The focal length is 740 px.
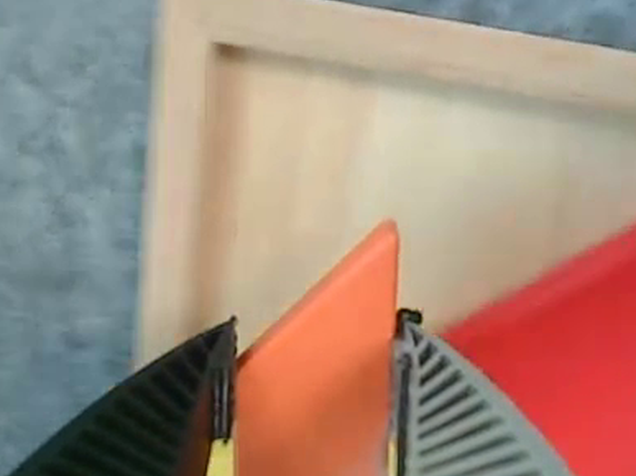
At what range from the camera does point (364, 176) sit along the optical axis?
0.15 metres

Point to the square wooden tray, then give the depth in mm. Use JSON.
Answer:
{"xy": [184, 163], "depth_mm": 141}

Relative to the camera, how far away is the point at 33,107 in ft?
0.49

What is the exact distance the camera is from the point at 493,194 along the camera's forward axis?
146 millimetres

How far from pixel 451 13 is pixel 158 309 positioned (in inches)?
3.21

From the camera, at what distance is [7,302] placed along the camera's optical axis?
0.545 ft

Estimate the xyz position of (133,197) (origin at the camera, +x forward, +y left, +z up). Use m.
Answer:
(0.154, 0.039, 0.008)

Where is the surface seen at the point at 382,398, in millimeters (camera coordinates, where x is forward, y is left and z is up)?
(127, -11, -27)

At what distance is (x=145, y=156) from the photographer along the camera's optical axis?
0.15 meters

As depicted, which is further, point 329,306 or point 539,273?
point 539,273

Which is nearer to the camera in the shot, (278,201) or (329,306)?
(329,306)

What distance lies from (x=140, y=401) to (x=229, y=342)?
2.2 centimetres

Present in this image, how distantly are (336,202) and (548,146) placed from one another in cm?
4.1

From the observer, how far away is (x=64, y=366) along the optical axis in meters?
0.17

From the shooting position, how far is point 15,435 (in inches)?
7.09

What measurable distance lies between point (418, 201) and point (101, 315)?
2.96 inches

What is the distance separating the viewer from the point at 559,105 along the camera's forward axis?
138 millimetres
